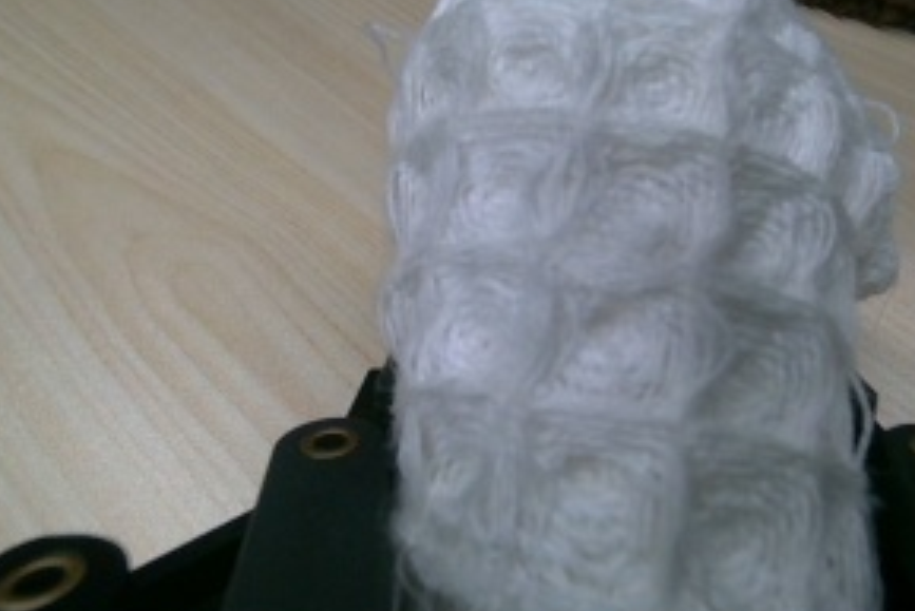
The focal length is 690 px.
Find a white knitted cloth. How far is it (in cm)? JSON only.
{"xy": [644, 175], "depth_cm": 6.4}
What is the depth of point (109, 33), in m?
0.178
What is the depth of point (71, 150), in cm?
16.1
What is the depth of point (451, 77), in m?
0.072
